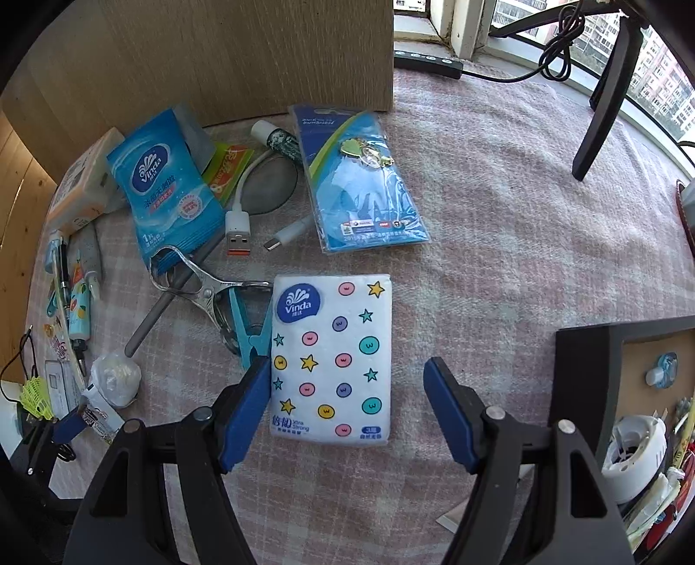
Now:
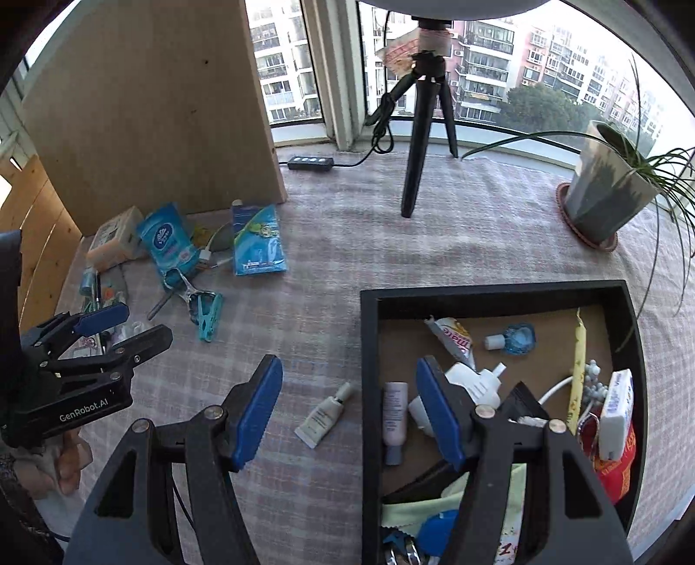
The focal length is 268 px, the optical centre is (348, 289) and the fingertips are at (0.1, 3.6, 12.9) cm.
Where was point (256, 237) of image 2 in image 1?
[354, 165]
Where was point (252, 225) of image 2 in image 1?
[341, 141]
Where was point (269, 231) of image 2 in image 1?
[378, 157]
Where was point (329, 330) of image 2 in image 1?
[509, 367]
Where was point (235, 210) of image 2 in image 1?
[302, 113]
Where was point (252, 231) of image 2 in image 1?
[344, 153]
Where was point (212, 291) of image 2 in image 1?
[263, 280]
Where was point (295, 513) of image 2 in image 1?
out of view
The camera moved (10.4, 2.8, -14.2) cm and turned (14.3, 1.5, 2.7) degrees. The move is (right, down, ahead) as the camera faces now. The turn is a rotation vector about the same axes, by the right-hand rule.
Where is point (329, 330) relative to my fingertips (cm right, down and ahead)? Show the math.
In image 1: (509, 367)
Lens distortion: too large to triangulate
Depth by eye ≈ 25.0 cm
Right of the camera = (x - centre x) × depth / focal length = (329 - 348) × 25.0 / 268 = -1.8 cm
Down from the camera = (y - centre y) × depth / focal length = (330 - 289) × 25.0 / 268 = 3.8 cm
From the fingertips = (right, down, depth) - fingertips = (-1.8, 3.8, 25.0) - (0.1, 3.6, 12.9) = (-1.9, 0.2, 12.1) cm
Between the fingers? no
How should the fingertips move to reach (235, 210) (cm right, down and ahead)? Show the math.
In image 1: (302, 113)
Lens distortion: too large to triangulate
Depth by eye ≈ 30.0 cm
Right of the camera ≈ -13.9 cm
Down from the camera ≈ -9.8 cm
From the fingertips = (right, down, depth) - fingertips = (-13.9, -9.8, 30.0) - (0.1, 3.6, 12.9) = (-14.0, -13.4, 17.1) cm
Between the fingers? no
